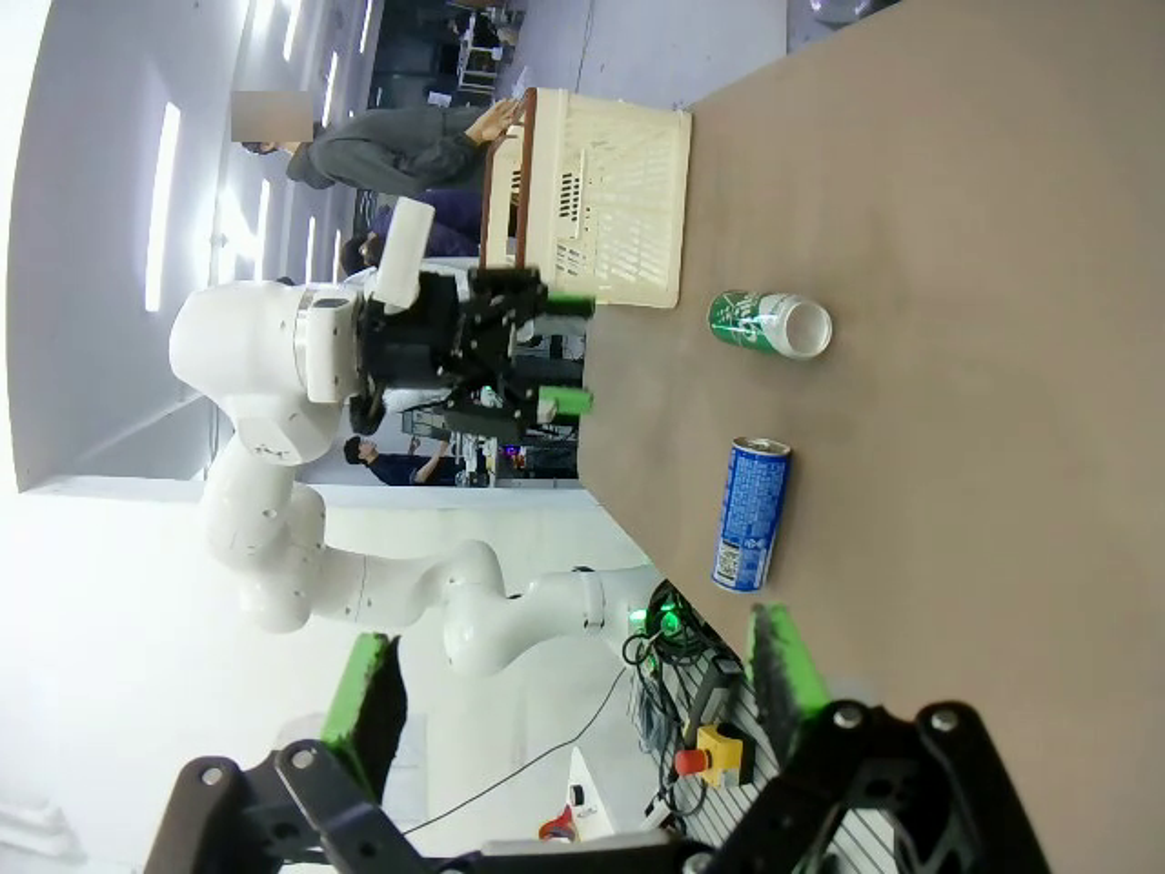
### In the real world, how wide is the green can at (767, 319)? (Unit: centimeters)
4.8

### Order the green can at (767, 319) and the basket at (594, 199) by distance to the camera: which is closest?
green can

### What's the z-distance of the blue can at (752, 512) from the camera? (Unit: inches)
21.7

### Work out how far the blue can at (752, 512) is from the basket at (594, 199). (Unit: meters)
0.413

